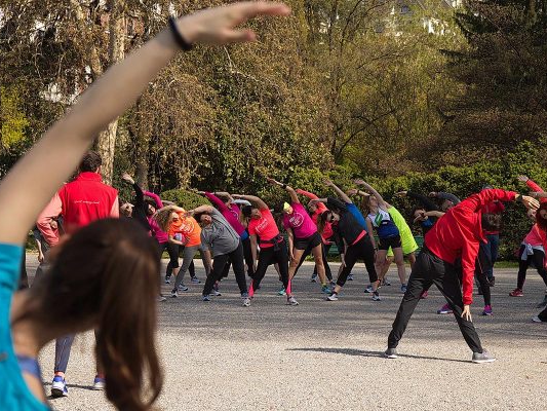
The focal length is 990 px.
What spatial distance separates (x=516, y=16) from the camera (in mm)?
34291

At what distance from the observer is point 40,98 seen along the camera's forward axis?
24.1 metres

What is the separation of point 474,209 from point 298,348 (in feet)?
7.80

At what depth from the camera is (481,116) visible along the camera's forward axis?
107 ft

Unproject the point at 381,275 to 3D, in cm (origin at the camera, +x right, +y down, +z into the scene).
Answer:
(186, 121, 1707)

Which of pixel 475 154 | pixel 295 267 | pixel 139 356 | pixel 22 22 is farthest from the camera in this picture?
pixel 475 154

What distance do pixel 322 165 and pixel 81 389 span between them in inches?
1159

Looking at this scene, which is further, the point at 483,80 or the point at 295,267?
the point at 483,80

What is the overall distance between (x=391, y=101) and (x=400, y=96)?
0.58 meters

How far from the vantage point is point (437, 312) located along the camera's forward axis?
558 inches

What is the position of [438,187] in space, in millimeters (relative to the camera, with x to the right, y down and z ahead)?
(4893, -532, 29362)

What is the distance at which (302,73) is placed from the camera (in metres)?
34.6

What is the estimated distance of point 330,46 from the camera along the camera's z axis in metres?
40.9

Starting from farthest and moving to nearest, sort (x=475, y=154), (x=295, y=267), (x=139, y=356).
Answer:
(x=475, y=154), (x=295, y=267), (x=139, y=356)

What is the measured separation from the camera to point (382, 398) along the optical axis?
25.3 ft

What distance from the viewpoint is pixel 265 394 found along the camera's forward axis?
784 centimetres

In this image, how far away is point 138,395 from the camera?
6.21 ft

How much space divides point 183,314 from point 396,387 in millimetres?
6147

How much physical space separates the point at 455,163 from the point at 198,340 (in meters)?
24.6

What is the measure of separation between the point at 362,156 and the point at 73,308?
4269cm

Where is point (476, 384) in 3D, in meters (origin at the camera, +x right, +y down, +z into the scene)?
(1.71, 1.51, 8.34)

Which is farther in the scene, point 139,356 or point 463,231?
point 463,231

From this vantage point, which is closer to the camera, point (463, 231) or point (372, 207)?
point (463, 231)
